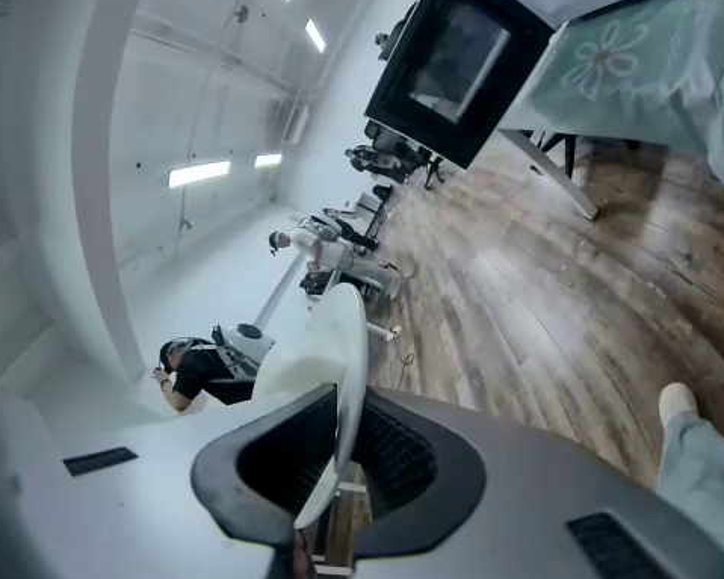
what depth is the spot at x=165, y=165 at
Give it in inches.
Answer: 80 in.
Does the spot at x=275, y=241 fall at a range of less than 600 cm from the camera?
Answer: Yes.
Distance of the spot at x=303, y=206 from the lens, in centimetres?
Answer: 528 cm.
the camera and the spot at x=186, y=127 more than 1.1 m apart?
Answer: Yes.
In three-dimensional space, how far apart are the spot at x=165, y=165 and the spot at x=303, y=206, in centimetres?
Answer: 345 cm.
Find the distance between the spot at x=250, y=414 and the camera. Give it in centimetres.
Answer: 7 cm.
